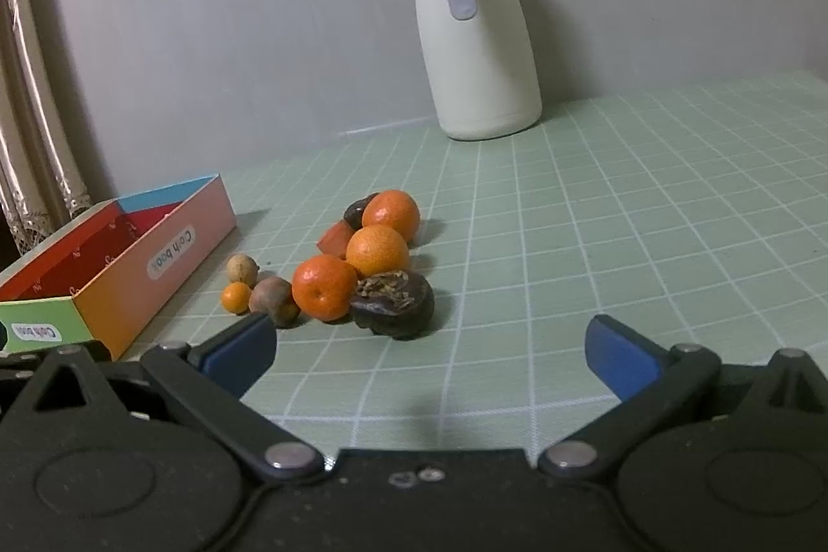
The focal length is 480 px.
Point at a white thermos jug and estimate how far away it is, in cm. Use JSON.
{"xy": [474, 36], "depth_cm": 50.3}
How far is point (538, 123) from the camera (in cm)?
57.0
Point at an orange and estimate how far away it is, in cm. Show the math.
Pixel: (324, 283)
Endpoints: (312, 317), (332, 255)
Size in the image = √((332 − 312)² + (317 − 255)²) = 65 px
True size ≈ 3.9 cm
Depth = focal length × true size ÷ size in the image = 480 × 3.9 ÷ 65 = 28.8 cm
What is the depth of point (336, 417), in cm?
19.7
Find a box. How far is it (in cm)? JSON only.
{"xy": [107, 277], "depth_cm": 28.5}
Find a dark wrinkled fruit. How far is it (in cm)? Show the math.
Pixel: (392, 303)
Endpoints: (355, 293), (433, 312)
Size in the image = √((433 − 355)² + (312 − 293)²) = 80 px
True size ≈ 4.3 cm
Depth = focal length × true size ÷ size in the image = 480 × 4.3 ÷ 80 = 25.8 cm
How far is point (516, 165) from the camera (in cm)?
46.1
